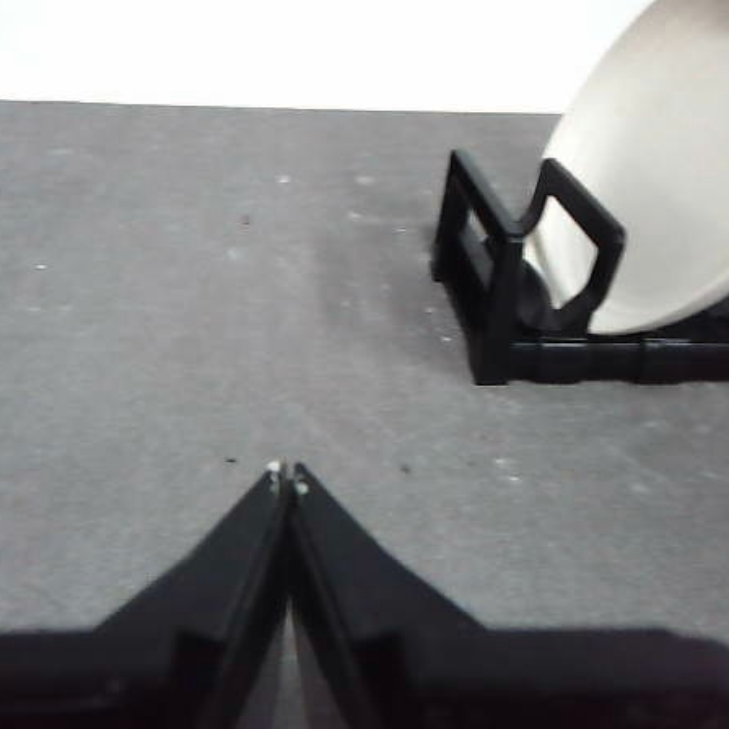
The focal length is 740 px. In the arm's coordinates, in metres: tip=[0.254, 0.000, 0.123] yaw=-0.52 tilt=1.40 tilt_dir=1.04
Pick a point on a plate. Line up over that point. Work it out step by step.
Plate: pixel (677, 130)
Where the gripper would land: below the image
Offset right in the image ≈ 0.204 m
Offset up in the image ≈ 0.287 m
Image right, in the arm's axes = (cos(yaw), sin(yaw)) = (cos(-0.52), sin(-0.52)) = (0.868, -0.497)
Image up, in the arm's axes = (-sin(yaw), cos(yaw)) = (0.497, 0.868)
Move = offset right × image right + offset up × image up = 0.204 × (0.868, -0.497) + 0.287 × (0.497, 0.868) = (0.320, 0.148) m
Goal = tip + move = (0.254, 0.000) + (0.320, 0.148) = (0.574, 0.148) m
Distance to move = √(0.320² + 0.148²) = 0.353 m
Lined up to begin with (within 0.02 m)? 0.353 ≥ 0.02, so no
